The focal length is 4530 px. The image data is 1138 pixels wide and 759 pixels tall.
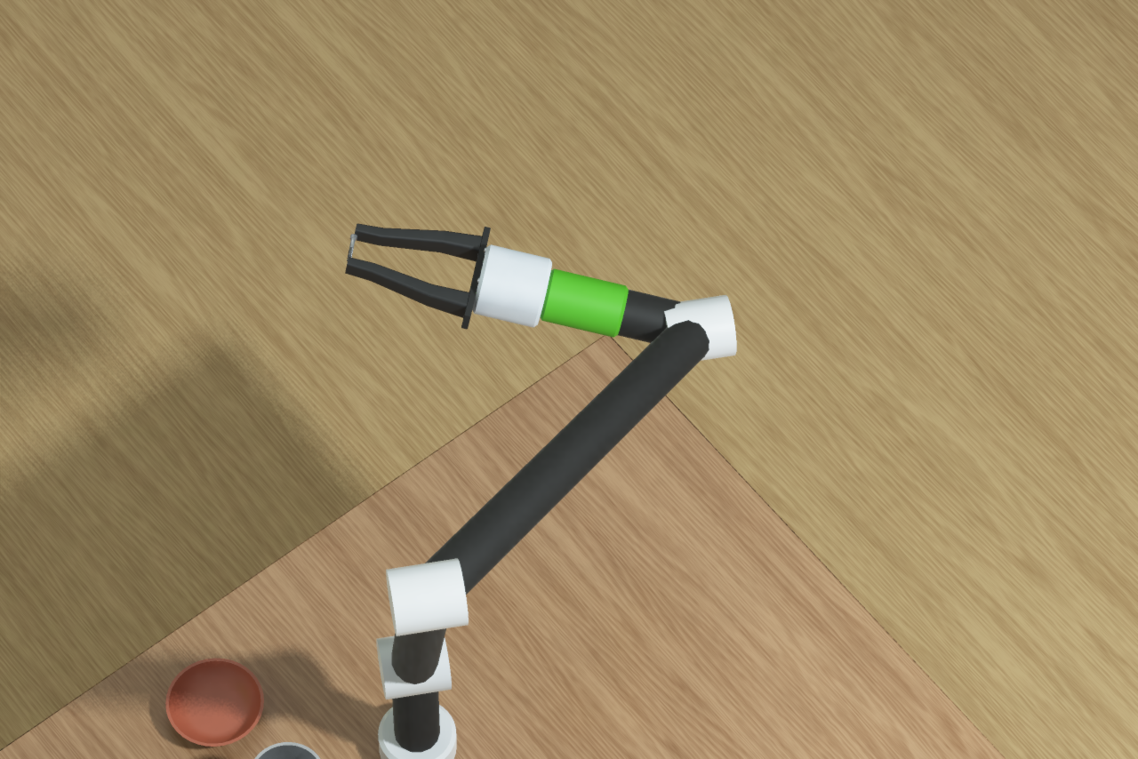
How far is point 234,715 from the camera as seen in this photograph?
426.3 centimetres

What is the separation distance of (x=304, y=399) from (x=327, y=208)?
0.27 m

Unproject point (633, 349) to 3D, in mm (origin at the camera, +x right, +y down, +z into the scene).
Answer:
(76, -35, 5336)

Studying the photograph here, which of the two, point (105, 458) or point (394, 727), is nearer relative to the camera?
point (394, 727)

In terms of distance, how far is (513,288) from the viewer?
4069 mm

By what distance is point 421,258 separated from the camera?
539.8 cm

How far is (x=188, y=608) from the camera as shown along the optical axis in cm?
515.9

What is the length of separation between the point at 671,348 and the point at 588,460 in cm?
17.8

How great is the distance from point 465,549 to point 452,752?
19.51 inches

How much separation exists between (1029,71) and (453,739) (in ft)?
5.38

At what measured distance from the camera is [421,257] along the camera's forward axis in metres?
5.40

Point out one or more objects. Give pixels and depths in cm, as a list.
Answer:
- bowl (214, 702): 427.0 cm

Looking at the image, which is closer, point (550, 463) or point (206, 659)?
point (550, 463)

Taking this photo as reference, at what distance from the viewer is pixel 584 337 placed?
5344 millimetres

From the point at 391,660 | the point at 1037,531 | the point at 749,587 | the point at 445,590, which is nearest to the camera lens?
the point at 445,590

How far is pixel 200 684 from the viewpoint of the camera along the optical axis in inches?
168.41

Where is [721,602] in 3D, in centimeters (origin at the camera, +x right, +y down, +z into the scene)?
(14.6, 21.3, 433.3)

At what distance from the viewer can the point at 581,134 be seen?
18.005 feet
